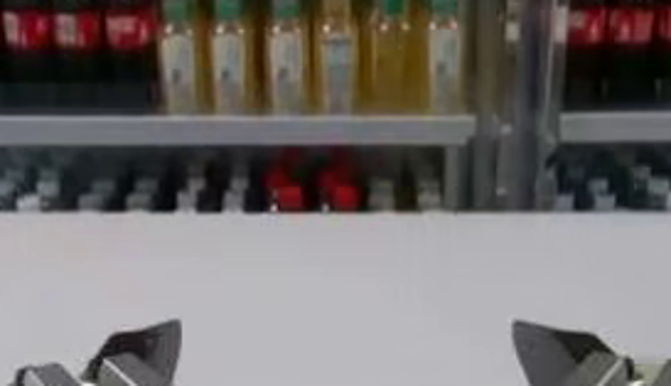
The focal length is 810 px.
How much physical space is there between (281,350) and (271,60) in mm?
720

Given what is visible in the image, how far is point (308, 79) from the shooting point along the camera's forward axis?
1120 millimetres

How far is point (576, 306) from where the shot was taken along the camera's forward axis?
1.562 ft

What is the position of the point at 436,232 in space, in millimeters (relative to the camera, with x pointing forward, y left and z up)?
(566, -69, -26)

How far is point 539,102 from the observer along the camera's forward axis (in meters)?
1.00

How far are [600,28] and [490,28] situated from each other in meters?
0.17

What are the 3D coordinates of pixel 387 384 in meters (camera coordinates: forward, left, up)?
(0.401, -0.024, -0.092)

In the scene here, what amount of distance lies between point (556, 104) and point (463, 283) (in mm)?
581

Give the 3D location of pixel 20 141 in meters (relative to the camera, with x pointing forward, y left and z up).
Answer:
(1.096, 0.434, 0.071)

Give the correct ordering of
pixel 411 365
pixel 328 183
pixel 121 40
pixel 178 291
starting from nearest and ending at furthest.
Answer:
pixel 411 365, pixel 178 291, pixel 121 40, pixel 328 183

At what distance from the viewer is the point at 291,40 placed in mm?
1088

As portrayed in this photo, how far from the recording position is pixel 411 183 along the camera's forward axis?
1.32m

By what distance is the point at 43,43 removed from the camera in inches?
42.27

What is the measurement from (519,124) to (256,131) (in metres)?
0.35

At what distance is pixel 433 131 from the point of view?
1.11m

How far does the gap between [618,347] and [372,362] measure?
0.427 ft

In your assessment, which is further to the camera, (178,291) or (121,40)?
(121,40)

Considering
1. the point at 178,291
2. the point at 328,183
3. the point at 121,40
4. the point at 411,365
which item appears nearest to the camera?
the point at 411,365

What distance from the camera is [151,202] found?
121.7cm

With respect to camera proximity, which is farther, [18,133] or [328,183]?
[328,183]

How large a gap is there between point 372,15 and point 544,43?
24.5cm

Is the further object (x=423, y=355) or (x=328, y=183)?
(x=328, y=183)

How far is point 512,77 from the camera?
3.296 feet
